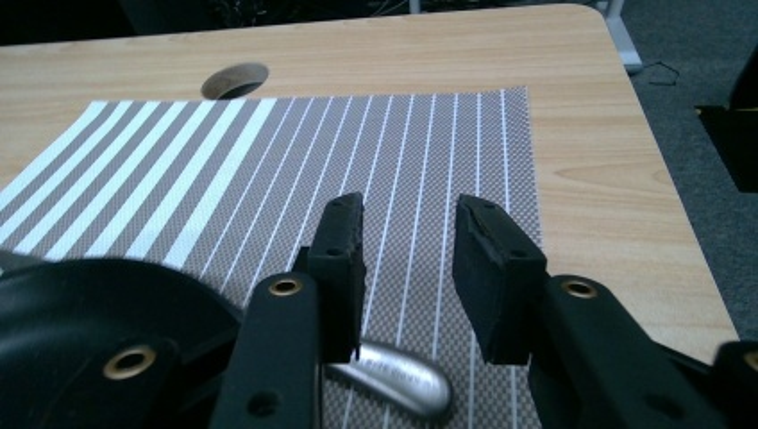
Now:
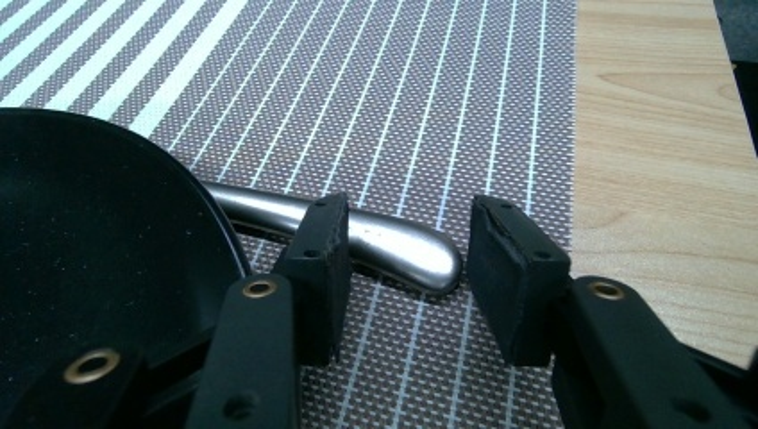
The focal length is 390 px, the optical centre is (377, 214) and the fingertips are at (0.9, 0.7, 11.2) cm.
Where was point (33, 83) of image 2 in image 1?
[81, 225]
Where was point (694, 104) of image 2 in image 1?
[636, 190]
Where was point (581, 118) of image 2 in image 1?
[545, 211]
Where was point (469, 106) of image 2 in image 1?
[452, 195]
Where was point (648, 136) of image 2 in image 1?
[603, 222]
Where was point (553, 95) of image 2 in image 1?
[519, 182]
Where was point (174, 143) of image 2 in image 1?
[206, 267]
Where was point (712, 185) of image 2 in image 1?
[661, 260]
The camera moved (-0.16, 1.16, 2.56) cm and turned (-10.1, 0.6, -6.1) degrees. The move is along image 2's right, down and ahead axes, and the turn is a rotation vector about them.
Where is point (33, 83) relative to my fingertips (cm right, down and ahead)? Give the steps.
Match in image 1: (81, 225)
Lens distortion: small
With the camera's turn undone = (81, 225) rotated by (10.1, -0.6, 6.1) degrees = (73, 123)
Shift in x = 73 − 33 = 40 px
Pixels from centre = 73 − 377 = -304 px
Depth = (focal length × move right − pixels from centre × move ahead) ÷ shift = (390 × (-0.16) − (-304) × 2.56) ÷ 40 = (-62.4 − (-778.24)) ÷ 40 = 715.84 ÷ 40 = 17.9 cm
Right of the camera ≈ -16.0 cm
Down from the camera ≈ -6.1 cm
Offset = (right, down, depth) − fingertips = (-16.0, -6.1, 17.9) − (0.9, 0.7, 11.2) = (-16.9, -6.8, 6.7) cm
Would closing now pinch that exact spot? no
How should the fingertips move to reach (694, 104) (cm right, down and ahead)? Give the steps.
Match in image 1: (636, 190)
Lens distortion: small
With the camera's turn undone = (636, 190) rotated by (10.1, -0.6, 6.1) degrees = (640, 148)
Shift in x = 640 − 694 = -54 px
Pixels from centre = 640 − 377 = 263 px
Depth = (focal length × move right − pixels from centre × move ahead) ÷ shift = (390 × (-0.16) − 263 × 2.56) ÷ (-54) = (-62.4 − 673.28) ÷ (-54) = -735.68 ÷ (-54) = 13.6 cm
Right of the camera ≈ 11.2 cm
Down from the camera ≈ -3.9 cm
Offset = (right, down, depth) − fingertips = (11.2, -3.9, 13.6) − (0.9, 0.7, 11.2) = (10.3, -4.6, 2.4) cm
Would closing now pinch that exact spot? no
